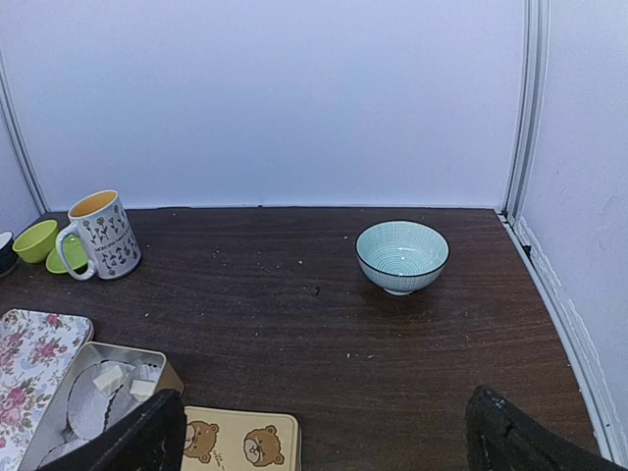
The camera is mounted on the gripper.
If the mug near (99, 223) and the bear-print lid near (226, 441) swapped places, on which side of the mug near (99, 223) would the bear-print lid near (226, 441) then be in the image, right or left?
left
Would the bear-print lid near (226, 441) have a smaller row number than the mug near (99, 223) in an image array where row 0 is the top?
no
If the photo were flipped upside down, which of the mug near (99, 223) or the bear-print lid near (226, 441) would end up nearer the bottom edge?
the mug
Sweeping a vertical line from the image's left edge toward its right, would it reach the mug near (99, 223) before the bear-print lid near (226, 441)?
yes
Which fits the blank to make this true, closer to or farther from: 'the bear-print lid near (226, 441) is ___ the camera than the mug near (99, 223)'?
closer to
